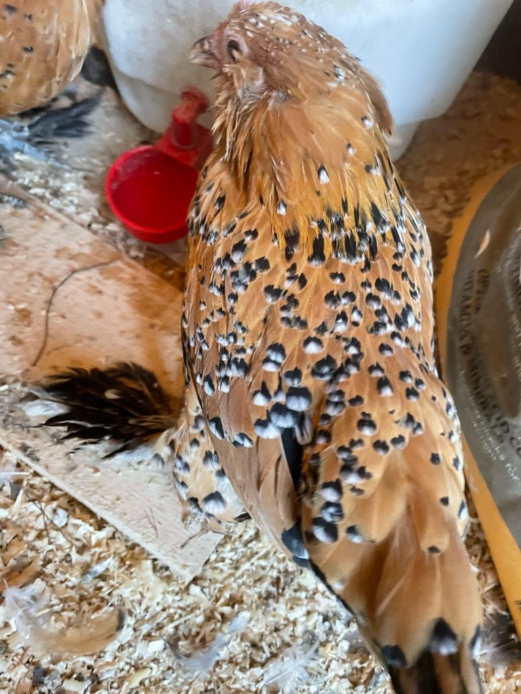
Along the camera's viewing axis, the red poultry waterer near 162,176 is 45.5 centimetres out.
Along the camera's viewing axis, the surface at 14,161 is 46.2 centimetres out.
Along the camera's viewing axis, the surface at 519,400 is 37.1 centimetres out.
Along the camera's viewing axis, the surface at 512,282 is 37.7 centimetres out.
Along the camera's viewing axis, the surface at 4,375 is 40.8 centimetres out.
